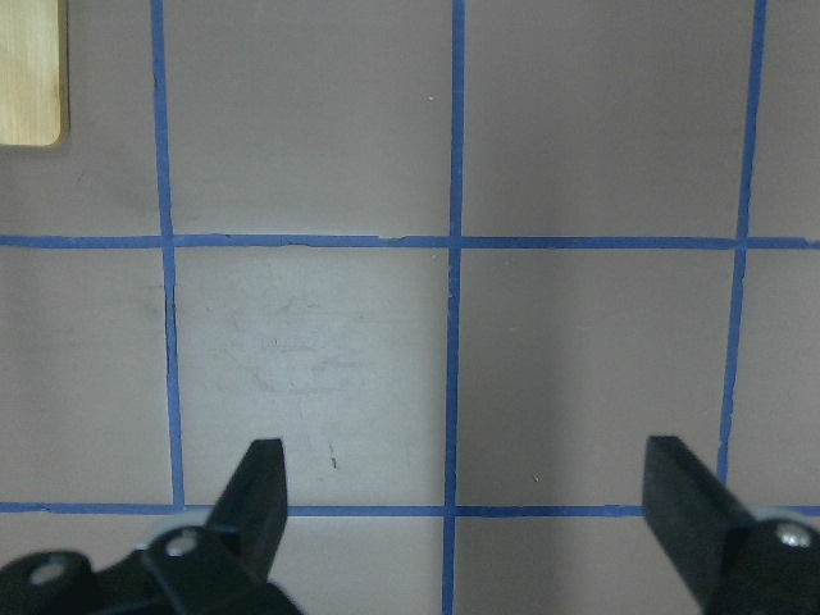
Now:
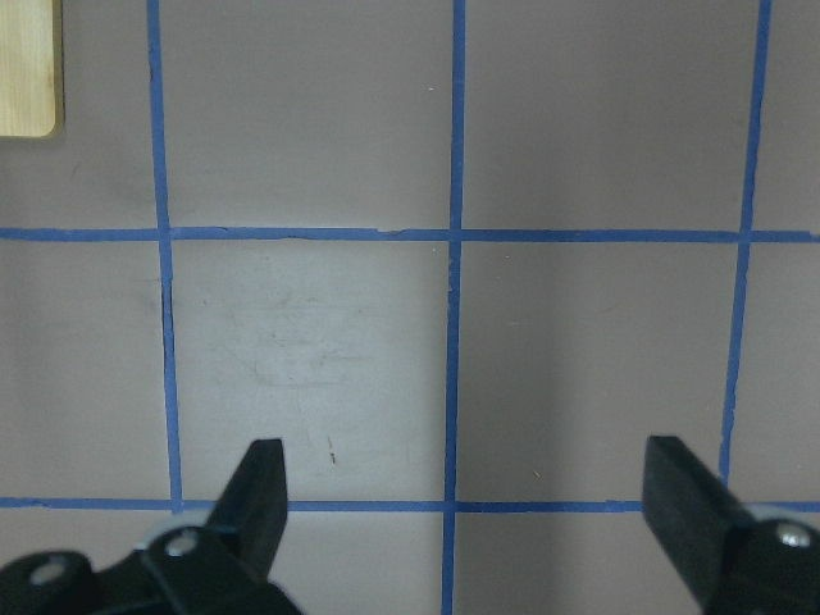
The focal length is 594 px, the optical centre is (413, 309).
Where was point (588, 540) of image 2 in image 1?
[588, 544]
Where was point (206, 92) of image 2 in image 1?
[209, 102]
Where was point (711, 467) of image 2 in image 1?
[710, 467]
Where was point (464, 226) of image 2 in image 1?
[464, 233]
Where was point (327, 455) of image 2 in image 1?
[328, 460]
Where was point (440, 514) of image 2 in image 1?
[440, 519]
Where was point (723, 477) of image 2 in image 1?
[722, 478]
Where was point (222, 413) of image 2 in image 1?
[224, 418]
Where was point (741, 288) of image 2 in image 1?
[737, 294]
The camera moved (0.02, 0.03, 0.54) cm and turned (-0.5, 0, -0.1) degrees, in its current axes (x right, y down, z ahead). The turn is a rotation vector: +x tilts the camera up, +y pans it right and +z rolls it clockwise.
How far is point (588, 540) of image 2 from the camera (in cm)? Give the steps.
In image 1: (588, 544)
Lens distortion: small
Without the rotation = (588, 544) rotated by (0.5, 0, 0.1) degrees = (587, 538)
Disparity in y = 538 − 540 = -2 px, too small to triangulate
Depth ≈ 51.1 cm
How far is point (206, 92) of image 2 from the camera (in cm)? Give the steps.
In image 1: (209, 102)
Lens distortion: small
Without the rotation = (209, 102) rotated by (0.5, 0, 0.1) degrees = (209, 96)
Disparity in y = 96 − 92 = 4 px, too small to triangulate
Depth ≈ 47.9 cm
